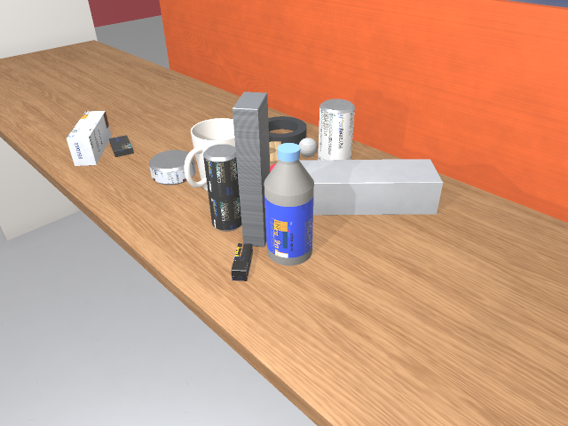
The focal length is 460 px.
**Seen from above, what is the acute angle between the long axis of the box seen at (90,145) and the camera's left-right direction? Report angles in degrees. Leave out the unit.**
85

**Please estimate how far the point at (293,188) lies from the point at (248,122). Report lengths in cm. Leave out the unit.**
10.4

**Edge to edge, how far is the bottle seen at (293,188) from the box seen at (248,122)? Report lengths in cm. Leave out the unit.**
0.5

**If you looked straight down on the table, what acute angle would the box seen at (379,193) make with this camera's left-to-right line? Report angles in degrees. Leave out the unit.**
0

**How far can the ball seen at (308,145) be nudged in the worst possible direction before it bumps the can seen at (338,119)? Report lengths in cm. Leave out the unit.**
0.6

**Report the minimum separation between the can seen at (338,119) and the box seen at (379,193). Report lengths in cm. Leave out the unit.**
7.6

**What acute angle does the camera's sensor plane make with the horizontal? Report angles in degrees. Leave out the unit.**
55

